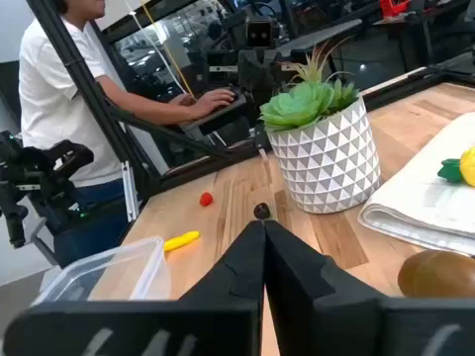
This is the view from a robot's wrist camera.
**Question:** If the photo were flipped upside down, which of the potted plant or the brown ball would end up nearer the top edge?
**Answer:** the brown ball

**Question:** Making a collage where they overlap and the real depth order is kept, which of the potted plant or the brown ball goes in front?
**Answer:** the brown ball

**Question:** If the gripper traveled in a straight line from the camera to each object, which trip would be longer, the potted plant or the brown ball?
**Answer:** the potted plant

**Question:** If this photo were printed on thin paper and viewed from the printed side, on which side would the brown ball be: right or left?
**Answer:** right

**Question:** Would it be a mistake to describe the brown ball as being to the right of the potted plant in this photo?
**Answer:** no

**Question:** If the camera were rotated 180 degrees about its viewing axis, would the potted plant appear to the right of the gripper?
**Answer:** no

